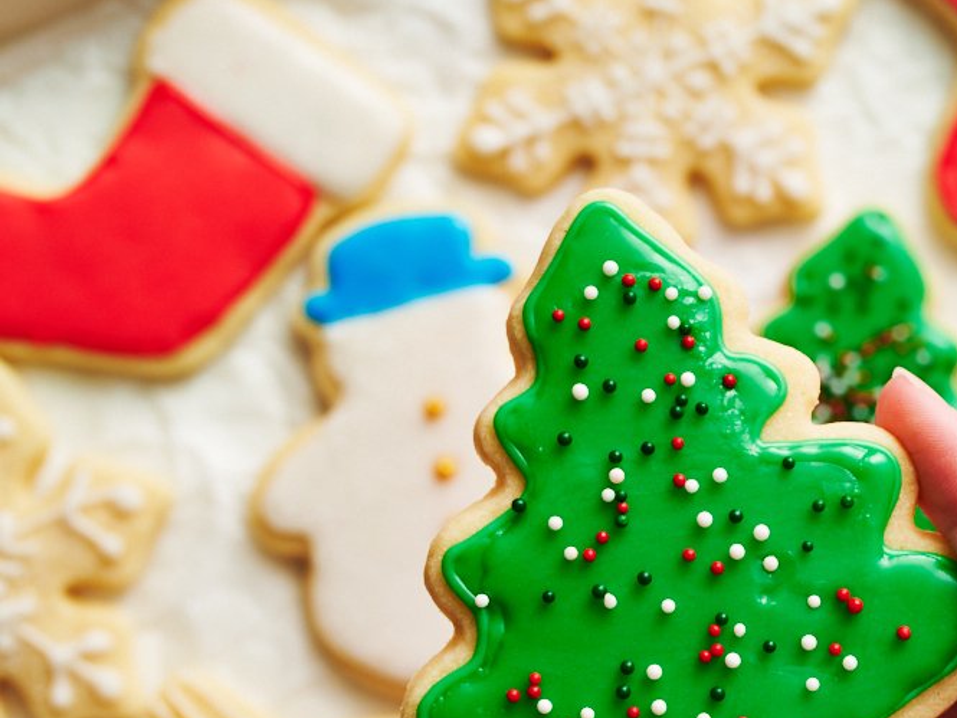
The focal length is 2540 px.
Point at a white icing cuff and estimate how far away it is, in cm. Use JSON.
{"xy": [277, 88], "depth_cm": 45.4}
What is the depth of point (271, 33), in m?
0.454
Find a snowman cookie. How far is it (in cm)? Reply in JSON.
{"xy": [384, 433], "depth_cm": 45.1}
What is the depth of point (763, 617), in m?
0.366
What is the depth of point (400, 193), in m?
0.466
